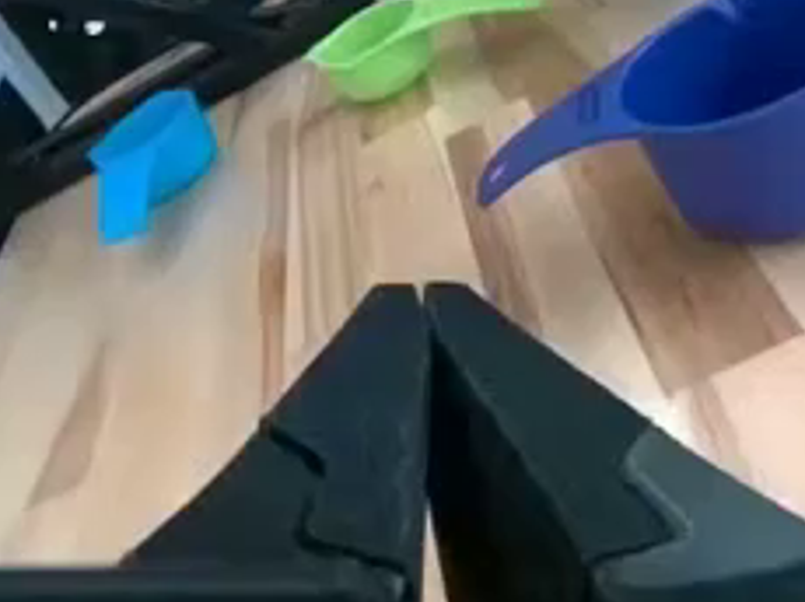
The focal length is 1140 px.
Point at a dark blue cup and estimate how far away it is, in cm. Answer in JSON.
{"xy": [771, 138], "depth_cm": 33.4}
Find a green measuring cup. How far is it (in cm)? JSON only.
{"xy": [376, 57], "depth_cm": 61.0}
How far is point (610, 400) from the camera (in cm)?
7.8
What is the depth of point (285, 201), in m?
0.59
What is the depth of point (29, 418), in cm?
54.1
